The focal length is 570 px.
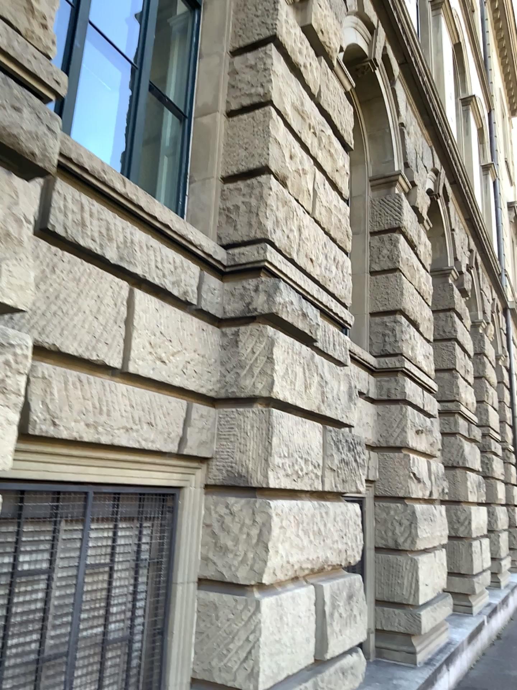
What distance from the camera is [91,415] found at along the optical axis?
102 inches

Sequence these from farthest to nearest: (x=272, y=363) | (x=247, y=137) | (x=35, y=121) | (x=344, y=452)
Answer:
(x=344, y=452)
(x=247, y=137)
(x=272, y=363)
(x=35, y=121)

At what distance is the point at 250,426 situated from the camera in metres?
3.25

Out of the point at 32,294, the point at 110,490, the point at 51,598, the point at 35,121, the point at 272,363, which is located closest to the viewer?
the point at 35,121

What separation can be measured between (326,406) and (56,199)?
7.69 feet

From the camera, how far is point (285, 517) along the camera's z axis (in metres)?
3.38

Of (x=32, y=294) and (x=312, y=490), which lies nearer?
(x=32, y=294)

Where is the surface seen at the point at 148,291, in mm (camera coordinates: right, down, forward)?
(-576, -245, 3018)

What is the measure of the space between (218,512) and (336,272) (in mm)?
2253

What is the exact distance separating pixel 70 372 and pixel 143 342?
0.51 metres

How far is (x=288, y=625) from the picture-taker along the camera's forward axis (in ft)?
11.0

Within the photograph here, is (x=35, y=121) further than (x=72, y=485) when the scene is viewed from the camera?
No

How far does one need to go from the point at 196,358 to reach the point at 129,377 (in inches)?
22.3

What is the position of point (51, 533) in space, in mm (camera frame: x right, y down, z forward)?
(-940, 893, 2611)

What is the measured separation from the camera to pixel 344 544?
13.2 feet

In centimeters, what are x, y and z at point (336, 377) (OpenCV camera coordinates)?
(60, 30, 432)

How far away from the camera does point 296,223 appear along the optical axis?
160 inches

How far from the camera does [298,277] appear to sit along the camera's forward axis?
399cm

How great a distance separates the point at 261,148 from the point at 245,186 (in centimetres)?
28

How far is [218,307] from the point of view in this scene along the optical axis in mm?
3523

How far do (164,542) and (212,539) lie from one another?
267 millimetres

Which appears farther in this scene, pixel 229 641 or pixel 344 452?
pixel 344 452

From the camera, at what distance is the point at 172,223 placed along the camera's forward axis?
3.20 m
